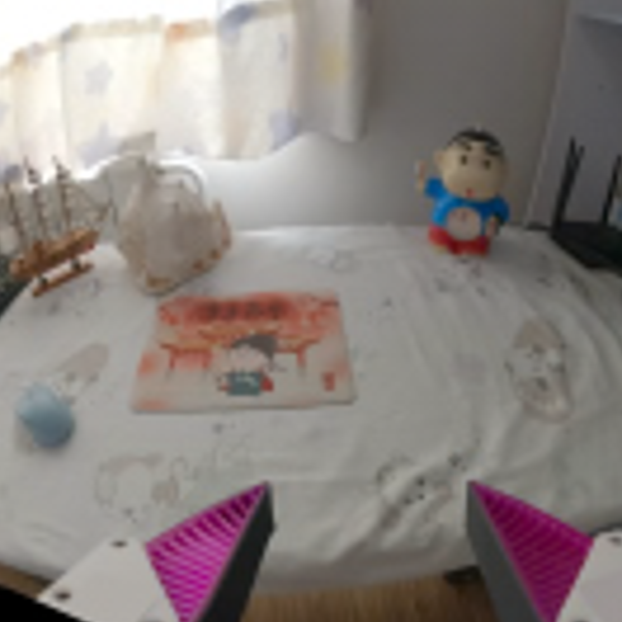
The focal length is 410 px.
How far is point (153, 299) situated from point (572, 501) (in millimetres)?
605

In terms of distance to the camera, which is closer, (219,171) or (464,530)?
(464,530)

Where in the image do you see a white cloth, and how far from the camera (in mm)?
(365, 445), 400 mm

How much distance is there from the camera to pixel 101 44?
2.078ft

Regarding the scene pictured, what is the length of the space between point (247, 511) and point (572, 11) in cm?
106.1

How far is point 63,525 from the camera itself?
31.2 cm

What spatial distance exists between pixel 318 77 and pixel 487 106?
383 mm

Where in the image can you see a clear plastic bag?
[167,223]

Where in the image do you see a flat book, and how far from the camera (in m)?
[247, 365], 0.488 m

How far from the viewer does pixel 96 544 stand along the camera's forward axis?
303 millimetres

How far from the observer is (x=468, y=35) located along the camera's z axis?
0.685 metres

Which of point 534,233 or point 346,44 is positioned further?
point 534,233

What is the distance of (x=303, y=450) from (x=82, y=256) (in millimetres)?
582

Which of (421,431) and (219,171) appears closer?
(421,431)

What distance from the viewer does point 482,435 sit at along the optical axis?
40.0cm

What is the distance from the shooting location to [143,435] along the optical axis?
0.406 meters

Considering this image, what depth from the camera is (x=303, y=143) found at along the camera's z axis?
0.847 metres

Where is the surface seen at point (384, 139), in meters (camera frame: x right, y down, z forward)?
(0.149, -0.381, 0.843)

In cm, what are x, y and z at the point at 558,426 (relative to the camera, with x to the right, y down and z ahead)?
(28.2, 13.3, 40.1)

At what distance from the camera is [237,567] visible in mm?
98
